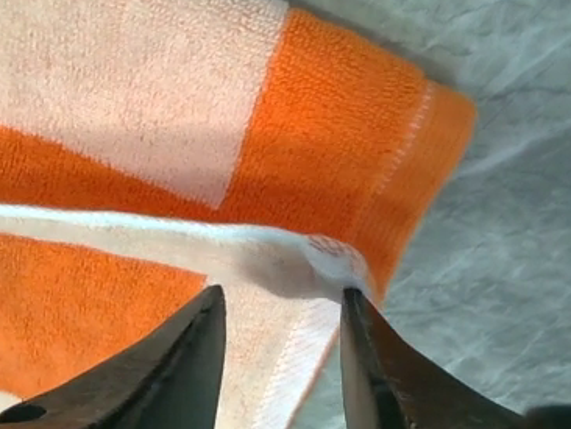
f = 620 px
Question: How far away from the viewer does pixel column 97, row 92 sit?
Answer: around 0.169 meters

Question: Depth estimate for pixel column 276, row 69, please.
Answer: around 0.159 meters

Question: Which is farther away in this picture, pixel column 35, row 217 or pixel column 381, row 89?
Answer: pixel column 35, row 217

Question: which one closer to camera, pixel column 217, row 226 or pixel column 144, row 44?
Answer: pixel column 144, row 44

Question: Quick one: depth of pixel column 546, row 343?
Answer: around 0.224 meters

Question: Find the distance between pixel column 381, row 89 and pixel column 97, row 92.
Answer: around 0.077 meters

